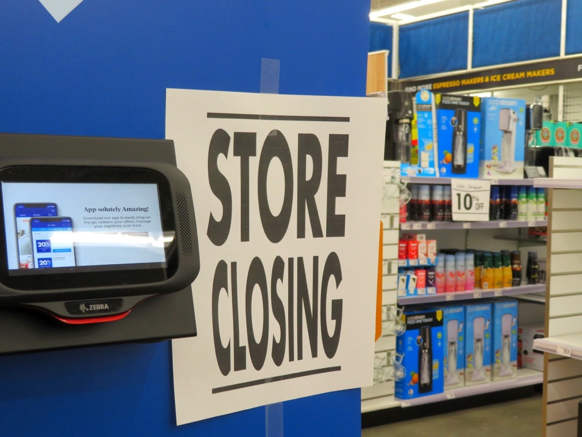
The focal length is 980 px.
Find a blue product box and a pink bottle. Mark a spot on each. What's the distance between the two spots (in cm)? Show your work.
Blue product box: pixel (421, 353), depth ≈ 480.3 cm
Pink bottle: pixel (440, 273), depth ≈ 484.1 cm
Offset across the image ≈ 40.0 cm
Depth offset = 484.1 − 480.3 = 3.8 cm
Distance = √(offset across the image² + depth offset²) = √(40.0² + 3.8²) = 40.2 cm
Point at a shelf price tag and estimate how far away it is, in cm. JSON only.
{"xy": [470, 199], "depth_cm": 486.5}
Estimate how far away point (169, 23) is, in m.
2.524
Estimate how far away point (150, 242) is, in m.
2.374
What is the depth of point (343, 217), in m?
2.669
